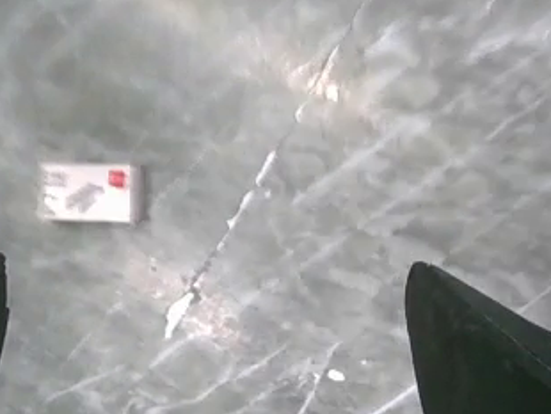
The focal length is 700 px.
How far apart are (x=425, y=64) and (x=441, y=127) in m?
0.032

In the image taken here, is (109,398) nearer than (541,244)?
No

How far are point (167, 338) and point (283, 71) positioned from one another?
15.2 centimetres

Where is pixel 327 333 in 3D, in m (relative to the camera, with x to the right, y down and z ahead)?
(0.026, 0.063, 0.355)

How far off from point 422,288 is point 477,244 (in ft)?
0.708

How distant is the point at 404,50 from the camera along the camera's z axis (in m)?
0.352

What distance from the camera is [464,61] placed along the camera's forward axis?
0.347 m

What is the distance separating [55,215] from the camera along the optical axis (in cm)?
36.5

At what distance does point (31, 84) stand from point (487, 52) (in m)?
0.246

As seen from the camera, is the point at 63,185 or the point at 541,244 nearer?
the point at 541,244

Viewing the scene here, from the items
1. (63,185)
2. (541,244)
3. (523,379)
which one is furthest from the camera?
(63,185)

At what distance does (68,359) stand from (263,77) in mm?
187

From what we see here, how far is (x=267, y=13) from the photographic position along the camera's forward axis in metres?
0.365

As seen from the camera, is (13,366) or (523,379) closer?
(523,379)

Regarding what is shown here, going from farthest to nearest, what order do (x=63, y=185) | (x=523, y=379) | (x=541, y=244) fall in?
(x=63, y=185), (x=541, y=244), (x=523, y=379)

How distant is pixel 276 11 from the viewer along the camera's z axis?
365 millimetres

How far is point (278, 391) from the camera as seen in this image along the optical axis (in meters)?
0.358

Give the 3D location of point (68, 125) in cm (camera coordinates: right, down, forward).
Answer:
(-11.6, -4.6, 38.3)

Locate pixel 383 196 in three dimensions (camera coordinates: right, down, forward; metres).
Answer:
(0.053, -0.005, 0.352)

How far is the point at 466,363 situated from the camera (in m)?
0.113

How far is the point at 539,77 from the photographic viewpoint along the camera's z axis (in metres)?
0.340

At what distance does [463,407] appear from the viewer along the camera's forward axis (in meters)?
0.115

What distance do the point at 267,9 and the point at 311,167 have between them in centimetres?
8.7
